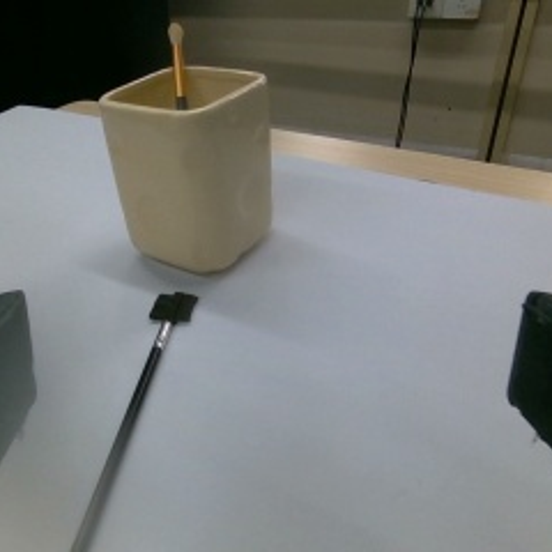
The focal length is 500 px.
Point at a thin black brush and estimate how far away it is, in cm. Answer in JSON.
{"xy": [134, 403], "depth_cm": 24.5}
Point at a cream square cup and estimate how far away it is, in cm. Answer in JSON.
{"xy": [189, 166], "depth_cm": 27.5}
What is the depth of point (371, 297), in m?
0.296
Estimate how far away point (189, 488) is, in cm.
20.9
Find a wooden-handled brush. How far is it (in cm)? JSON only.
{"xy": [178, 63], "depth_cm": 32.9}
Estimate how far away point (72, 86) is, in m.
1.122
